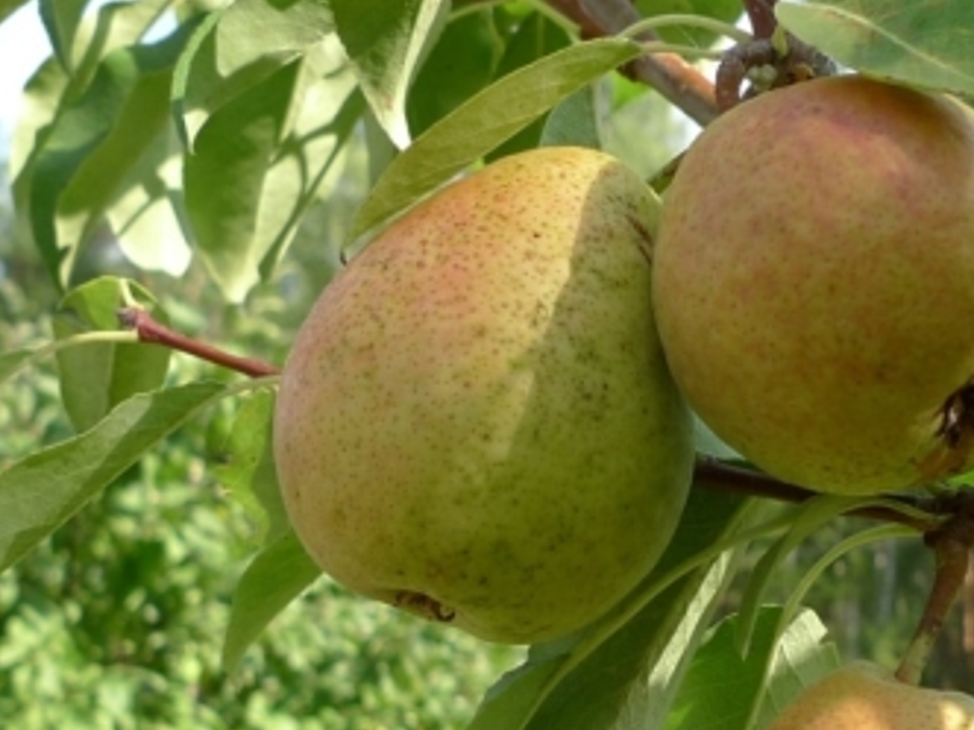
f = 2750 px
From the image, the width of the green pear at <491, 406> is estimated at 0.07 meters.
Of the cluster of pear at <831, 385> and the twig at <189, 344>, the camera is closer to the cluster of pear.
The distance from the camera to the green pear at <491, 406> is 0.39 meters.
